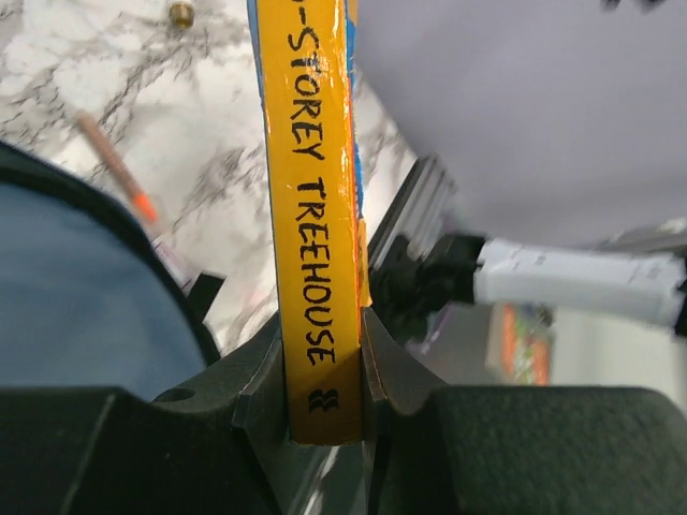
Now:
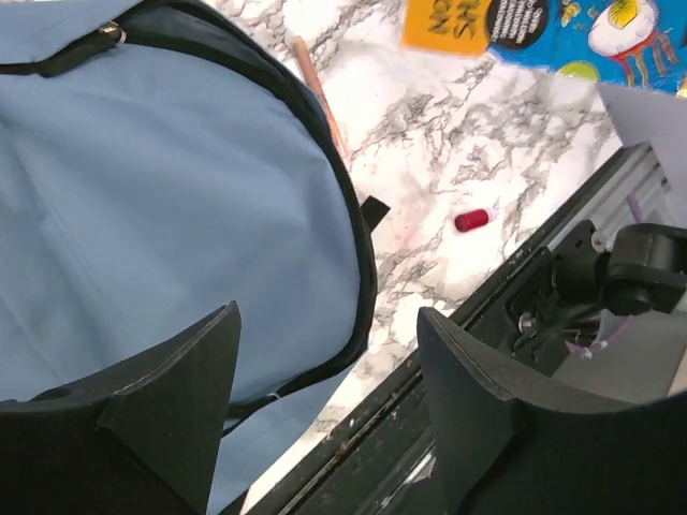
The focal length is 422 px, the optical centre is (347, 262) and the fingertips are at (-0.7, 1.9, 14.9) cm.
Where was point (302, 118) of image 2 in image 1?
[109, 225]
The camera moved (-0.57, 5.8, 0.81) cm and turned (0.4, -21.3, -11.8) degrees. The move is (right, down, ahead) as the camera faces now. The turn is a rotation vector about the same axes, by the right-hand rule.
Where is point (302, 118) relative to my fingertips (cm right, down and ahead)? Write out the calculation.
Match in image 1: (109, 225)
Lens distortion: small
With the camera's turn undone = (109, 225) rotated by (-0.4, 21.3, 11.8) degrees = (296, 205)
Parallax in y = 205 − 118 = 87 px
Pixels from centre = 205 − 262 = -57 px
Depth = (focal length × move down − pixels from centre × move ahead) ÷ parallax = (422 × 5.8 − (-57) × 0.81) ÷ 87 = (2447.6 − (-46.17)) ÷ 87 = 2493.77 ÷ 87 = 28.7 cm
Right of the camera = (x − centre x) × depth ÷ focal length = (302 − 347) × 28.7 ÷ 422 = -3.1 cm
Down from the camera = (y − centre y) × depth ÷ focal length = (118 − 262) × 28.7 ÷ 422 = -9.8 cm
Offset = (right, down, depth) − fingertips = (-3.1, -9.8, 28.7) − (-0.7, 1.9, 14.9) = (-2.4, -11.7, 13.8) cm
If I closed now, would that point be between the fingertips? no
